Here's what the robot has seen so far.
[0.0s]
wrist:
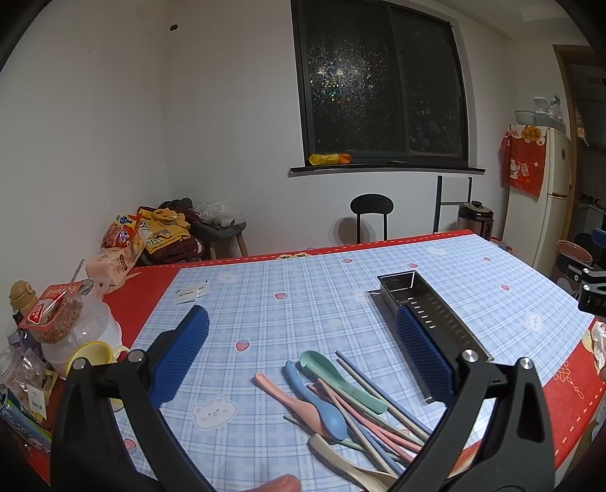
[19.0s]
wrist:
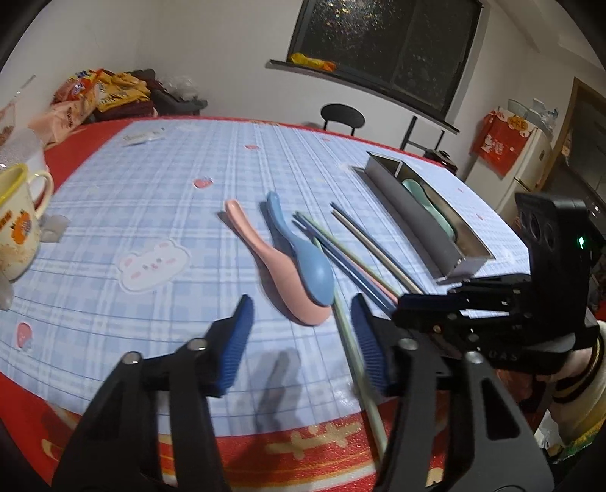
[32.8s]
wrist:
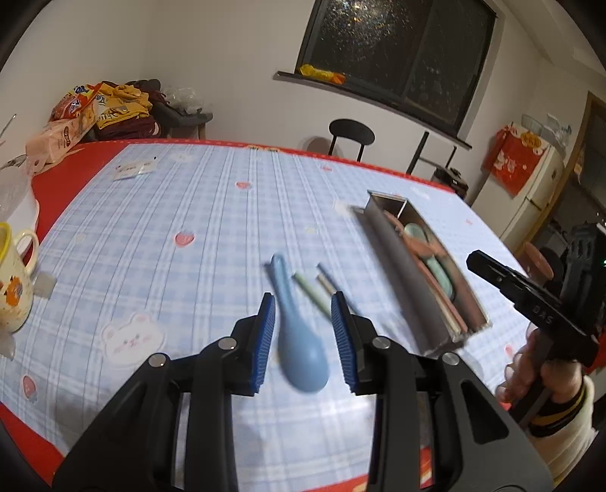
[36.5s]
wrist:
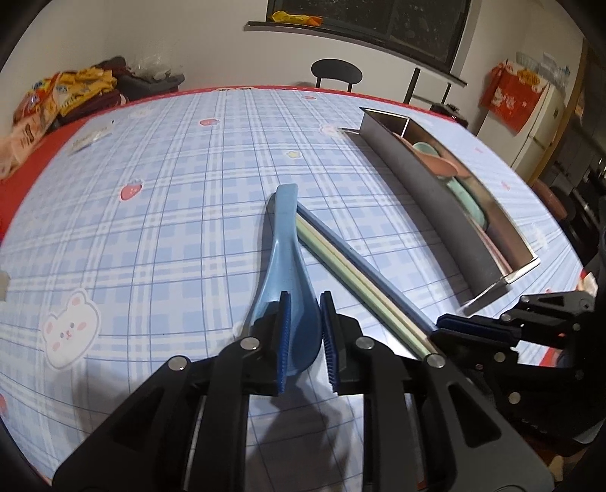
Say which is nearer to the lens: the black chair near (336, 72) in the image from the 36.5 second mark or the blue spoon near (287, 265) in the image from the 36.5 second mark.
the blue spoon

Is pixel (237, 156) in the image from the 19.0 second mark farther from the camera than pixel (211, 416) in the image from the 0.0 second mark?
yes

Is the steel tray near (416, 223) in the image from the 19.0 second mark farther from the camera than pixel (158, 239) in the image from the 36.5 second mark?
yes

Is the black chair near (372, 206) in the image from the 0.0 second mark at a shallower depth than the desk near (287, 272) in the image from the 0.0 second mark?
no

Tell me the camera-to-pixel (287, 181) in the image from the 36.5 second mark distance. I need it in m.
approximately 0.2 m

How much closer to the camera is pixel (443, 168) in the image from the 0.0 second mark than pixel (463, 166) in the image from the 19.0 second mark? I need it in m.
0.4 m

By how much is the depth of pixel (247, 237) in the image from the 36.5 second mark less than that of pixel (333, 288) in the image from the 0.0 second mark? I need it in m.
0.4 m

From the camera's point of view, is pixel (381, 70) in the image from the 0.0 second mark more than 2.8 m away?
no

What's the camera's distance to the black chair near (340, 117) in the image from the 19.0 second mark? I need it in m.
approximately 1.1 m

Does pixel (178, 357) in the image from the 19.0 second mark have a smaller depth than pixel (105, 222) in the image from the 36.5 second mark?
yes

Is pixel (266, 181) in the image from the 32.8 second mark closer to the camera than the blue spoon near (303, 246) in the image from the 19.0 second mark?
no

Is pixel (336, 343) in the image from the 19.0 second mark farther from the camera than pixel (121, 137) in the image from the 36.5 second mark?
no

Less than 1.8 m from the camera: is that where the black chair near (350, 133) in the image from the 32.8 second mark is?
yes

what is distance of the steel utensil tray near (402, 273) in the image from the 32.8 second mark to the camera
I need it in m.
approximately 0.3 m

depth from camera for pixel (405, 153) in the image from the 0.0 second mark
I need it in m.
approximately 1.5 m

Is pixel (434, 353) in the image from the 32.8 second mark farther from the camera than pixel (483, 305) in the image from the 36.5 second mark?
yes

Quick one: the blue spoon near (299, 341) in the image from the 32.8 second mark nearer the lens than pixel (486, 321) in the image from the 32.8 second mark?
yes

